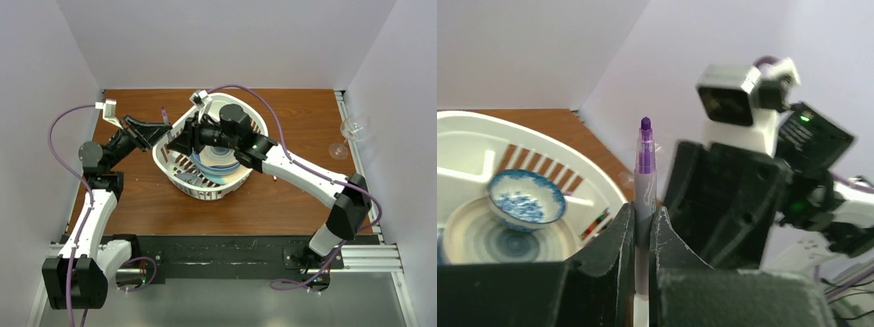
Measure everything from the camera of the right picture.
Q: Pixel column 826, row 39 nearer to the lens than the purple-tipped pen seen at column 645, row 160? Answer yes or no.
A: No.
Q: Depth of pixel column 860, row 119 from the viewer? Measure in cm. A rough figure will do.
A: 71 centimeters.
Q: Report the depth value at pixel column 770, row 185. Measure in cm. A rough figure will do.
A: 17 centimeters.
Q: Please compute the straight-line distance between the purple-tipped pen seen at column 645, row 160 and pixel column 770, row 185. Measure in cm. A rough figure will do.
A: 10 centimeters.
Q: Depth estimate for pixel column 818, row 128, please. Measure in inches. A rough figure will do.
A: 9 inches.
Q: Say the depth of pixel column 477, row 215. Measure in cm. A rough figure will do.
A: 39 centimeters.
